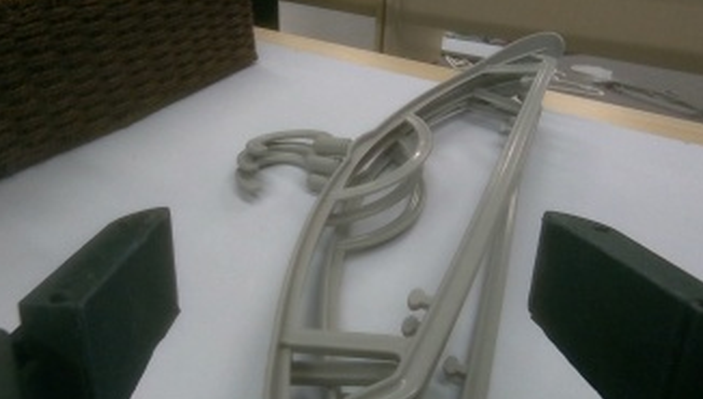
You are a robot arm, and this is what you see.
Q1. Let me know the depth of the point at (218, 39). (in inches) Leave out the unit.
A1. 18.4

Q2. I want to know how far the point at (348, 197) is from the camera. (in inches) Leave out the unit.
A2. 11.6

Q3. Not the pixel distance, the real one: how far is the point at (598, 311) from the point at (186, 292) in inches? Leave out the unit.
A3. 8.5

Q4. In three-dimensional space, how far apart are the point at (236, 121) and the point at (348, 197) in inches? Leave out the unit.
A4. 6.6

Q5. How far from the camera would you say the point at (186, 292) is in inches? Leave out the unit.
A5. 9.9

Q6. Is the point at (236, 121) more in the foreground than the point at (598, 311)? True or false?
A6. false

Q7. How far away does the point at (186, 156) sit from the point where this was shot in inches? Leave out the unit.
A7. 14.3

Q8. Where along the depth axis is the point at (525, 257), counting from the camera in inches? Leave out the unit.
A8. 11.2

